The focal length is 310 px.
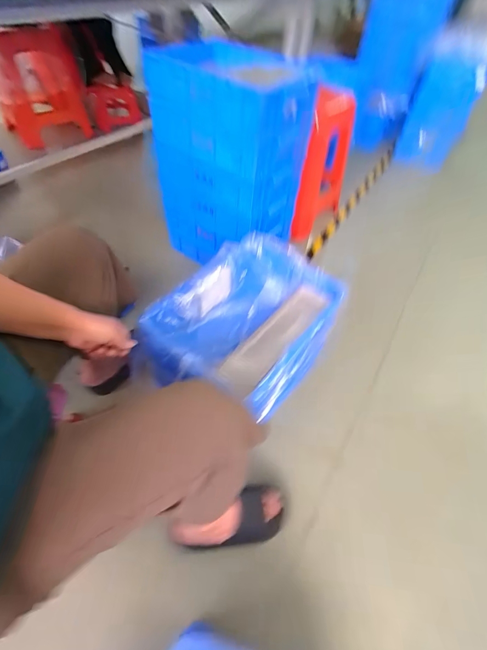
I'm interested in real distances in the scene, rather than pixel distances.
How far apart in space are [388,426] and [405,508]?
0.222 metres

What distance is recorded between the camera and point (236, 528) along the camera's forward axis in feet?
2.042

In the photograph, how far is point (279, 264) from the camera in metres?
0.822

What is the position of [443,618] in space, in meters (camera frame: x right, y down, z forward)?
(0.456, 0.666, 0.706)

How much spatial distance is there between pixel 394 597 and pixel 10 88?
236.6 centimetres

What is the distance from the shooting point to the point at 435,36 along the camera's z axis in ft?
5.425

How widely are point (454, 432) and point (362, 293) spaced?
1.145m

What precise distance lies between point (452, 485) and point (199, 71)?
48.46 inches

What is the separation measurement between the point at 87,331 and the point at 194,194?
27.39 inches

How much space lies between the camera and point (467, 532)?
0.814 metres

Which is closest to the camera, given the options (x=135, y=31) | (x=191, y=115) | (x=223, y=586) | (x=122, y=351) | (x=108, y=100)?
(x=122, y=351)

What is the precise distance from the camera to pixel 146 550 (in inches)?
26.51

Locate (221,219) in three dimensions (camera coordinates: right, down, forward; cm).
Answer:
(-7.5, -36.3, 107.4)

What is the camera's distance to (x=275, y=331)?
2.403ft

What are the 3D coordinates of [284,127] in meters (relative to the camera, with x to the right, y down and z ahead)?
(0.106, -0.508, 0.798)

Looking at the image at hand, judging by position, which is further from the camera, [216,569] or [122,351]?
[216,569]

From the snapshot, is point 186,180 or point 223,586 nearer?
point 223,586

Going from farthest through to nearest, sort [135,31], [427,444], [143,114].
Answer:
1. [143,114]
2. [135,31]
3. [427,444]

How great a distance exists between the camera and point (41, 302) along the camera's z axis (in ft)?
1.509

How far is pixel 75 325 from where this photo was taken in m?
0.501

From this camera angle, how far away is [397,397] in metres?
1.010

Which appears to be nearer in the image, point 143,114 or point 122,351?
point 122,351

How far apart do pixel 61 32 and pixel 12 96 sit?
42.0cm
